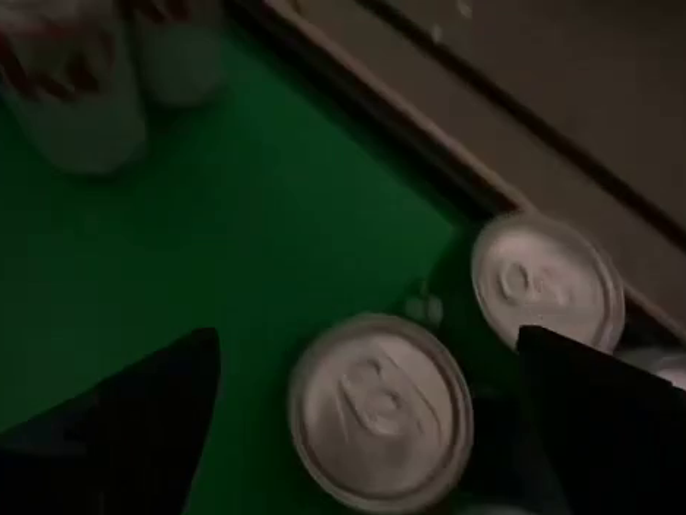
[request] Is the white can seen at (x=53, y=41) left or right of the gripper, and by how much?
[reply] 11.6 centimeters left
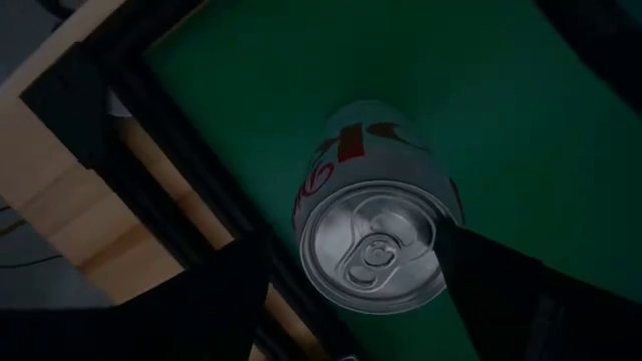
[request] Is the white can left or right of the gripper, and by how much?
[reply] 0.7 centimeters right
